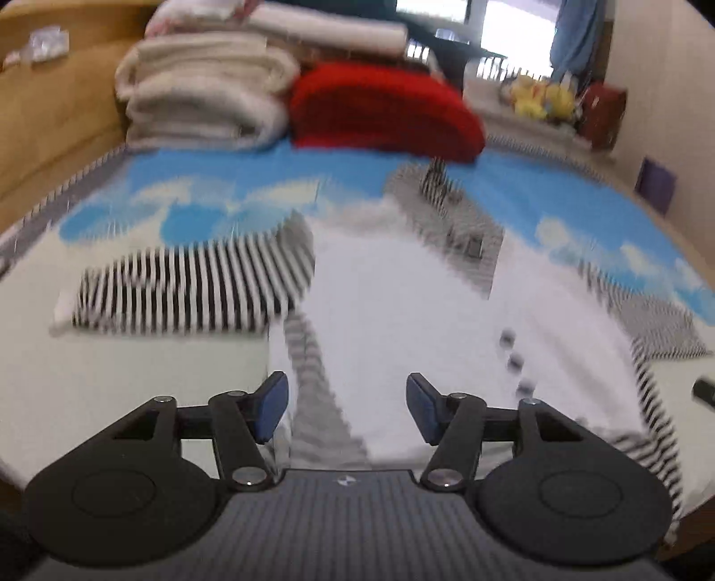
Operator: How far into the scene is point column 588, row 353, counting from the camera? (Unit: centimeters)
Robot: About 37.5 centimeters.
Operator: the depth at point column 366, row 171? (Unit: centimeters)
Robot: About 77.9 centimeters.
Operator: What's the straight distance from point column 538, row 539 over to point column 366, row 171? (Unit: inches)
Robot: About 32.3 inches.
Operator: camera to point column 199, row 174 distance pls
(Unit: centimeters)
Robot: About 71.2 centimeters.
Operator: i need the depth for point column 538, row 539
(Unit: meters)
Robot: About 0.038 meters.
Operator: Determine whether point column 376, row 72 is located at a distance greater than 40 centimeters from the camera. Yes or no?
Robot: Yes.
